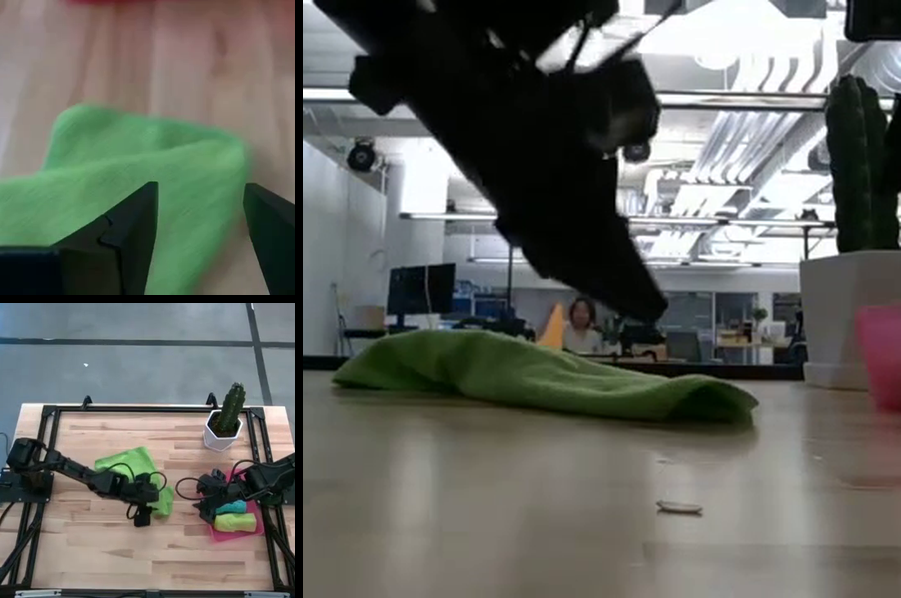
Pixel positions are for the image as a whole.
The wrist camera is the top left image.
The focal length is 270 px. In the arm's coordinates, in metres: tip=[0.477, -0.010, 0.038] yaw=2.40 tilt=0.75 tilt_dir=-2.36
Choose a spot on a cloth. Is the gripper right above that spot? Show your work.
Cloth: at (155, 164)
Where the gripper would land: (197, 215)
Gap right in the picture ~ -0.026 m
Gap up in the picture ~ 0.031 m
Picture right, in the arm's axes = (cos(yaw), sin(yaw)) = (cos(2.40), sin(2.40)) = (-0.737, 0.675)
Picture up, in the arm's axes = (-sin(yaw), cos(yaw)) = (-0.675, -0.737)
Move = gap right * picture right + gap up * picture up = -0.026 * (-0.737, 0.675) + 0.031 * (-0.675, -0.737) = (-0.002, -0.040) m
Goal = tip + move = (0.477, -0.010) + (-0.002, -0.040) = (0.475, -0.050) m
Length of the move = sqrt((-0.002)**2 + (-0.040)**2) = 0.040 m
Lined up (within 0.02 m)? 0.040 >= 0.02, so no
